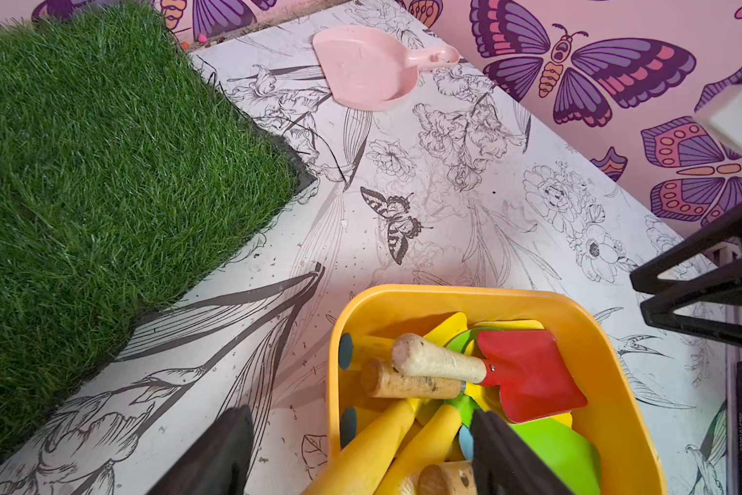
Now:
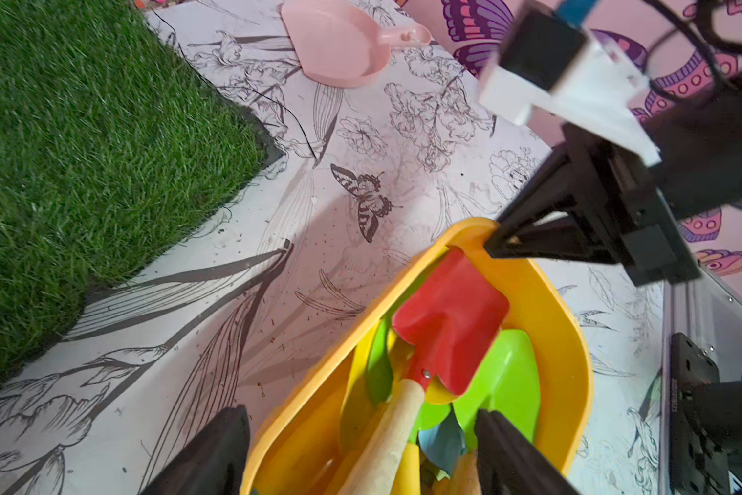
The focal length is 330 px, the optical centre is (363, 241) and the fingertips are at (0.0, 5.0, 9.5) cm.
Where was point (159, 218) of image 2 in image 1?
[200, 245]
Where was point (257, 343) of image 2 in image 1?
[290, 365]
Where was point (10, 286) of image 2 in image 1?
[72, 311]
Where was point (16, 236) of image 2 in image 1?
[78, 265]
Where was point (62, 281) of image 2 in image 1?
[115, 307]
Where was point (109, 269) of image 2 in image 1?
[156, 295]
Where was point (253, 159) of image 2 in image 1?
[286, 186]
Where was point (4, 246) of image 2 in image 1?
[68, 274]
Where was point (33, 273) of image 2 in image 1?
[91, 299]
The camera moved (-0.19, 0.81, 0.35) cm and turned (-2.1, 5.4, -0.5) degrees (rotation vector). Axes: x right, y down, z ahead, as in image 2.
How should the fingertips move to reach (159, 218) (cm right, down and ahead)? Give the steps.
In image 1: (200, 245)
Lens distortion: small, but non-square pixels can throw off triangulation
Depth ~ 23.4 cm
Right of the camera = (x - centre x) * depth / focal length = (159 - 363) * 23.4 / 330 = -14.5 cm
Down from the camera = (y - centre y) * depth / focal length = (218 - 241) * 23.4 / 330 = -1.6 cm
Offset = (right, down, depth) - fingertips = (-14.5, -1.6, 23.4) - (0.0, 5.0, 9.5) = (-14.5, -6.6, 13.9) cm
If I closed now, would that point be between the fingertips? no
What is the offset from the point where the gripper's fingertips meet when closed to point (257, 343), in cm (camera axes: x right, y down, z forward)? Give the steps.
In image 1: (290, 365)
Lens distortion: small, but non-square pixels can throw off triangulation
Depth ~ 24.5 cm
Right of the camera ~ -7.9 cm
Down from the camera ~ 7.1 cm
Offset = (right, down, depth) - fingertips = (-7.9, 7.1, 24.5) - (0.0, 5.0, 9.5) = (-7.9, 2.1, 15.0) cm
If I closed now, would that point be between the fingertips? no
